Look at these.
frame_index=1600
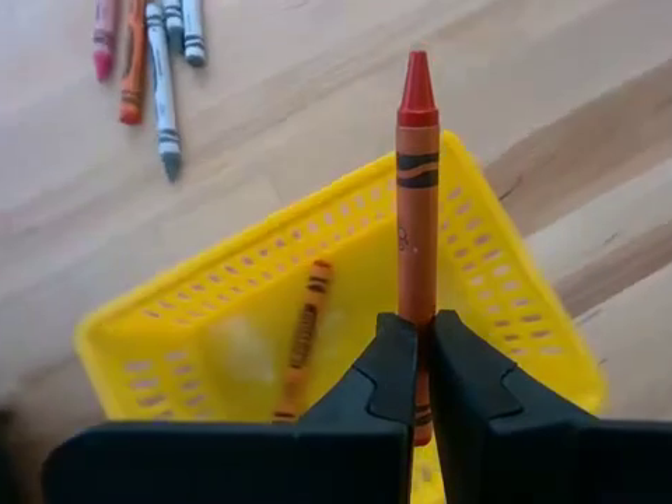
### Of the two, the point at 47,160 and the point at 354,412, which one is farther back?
point at 47,160

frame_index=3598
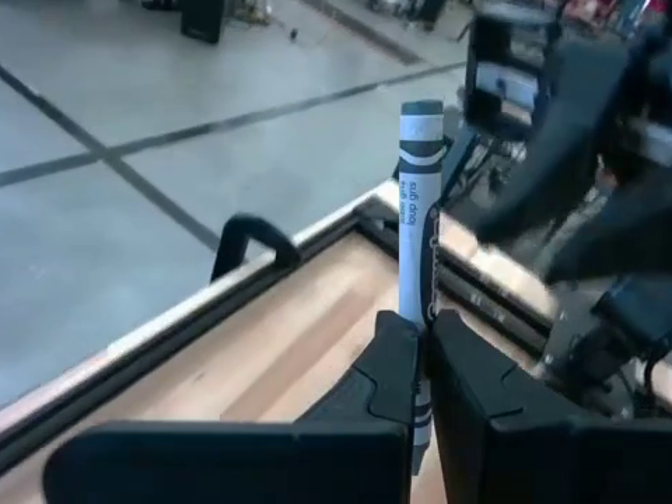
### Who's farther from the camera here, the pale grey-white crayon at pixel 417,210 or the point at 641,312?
point at 641,312

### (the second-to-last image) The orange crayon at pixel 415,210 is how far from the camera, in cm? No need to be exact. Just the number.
9

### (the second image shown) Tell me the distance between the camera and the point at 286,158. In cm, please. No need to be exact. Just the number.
245

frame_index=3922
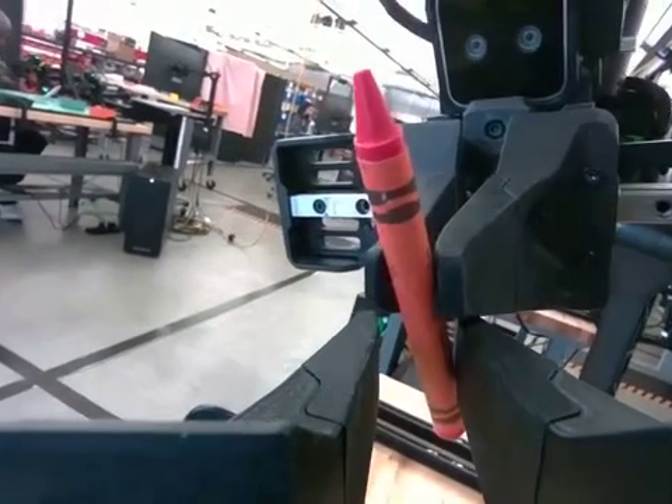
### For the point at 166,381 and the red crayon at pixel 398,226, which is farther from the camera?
point at 166,381

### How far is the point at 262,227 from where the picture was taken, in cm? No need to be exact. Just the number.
499

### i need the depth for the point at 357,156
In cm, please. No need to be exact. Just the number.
8

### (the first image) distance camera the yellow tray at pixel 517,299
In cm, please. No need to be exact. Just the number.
17

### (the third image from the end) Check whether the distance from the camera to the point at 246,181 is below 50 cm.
yes

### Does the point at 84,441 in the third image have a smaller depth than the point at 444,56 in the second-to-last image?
yes

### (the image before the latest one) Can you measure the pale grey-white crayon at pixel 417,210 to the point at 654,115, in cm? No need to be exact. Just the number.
12

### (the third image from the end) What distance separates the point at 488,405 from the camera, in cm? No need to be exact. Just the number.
6

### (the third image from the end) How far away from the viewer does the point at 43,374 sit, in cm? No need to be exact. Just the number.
22

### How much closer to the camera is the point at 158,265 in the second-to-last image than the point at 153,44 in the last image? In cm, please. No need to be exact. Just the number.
233

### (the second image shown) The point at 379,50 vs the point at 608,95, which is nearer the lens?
point at 608,95

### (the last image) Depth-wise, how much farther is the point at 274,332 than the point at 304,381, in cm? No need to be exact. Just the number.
274

